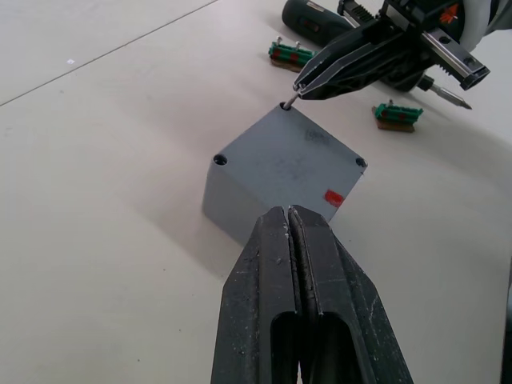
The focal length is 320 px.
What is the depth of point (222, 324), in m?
0.058
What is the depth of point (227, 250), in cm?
20.7
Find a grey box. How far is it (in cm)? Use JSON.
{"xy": [285, 162], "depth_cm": 18.6}
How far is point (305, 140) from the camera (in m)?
0.200
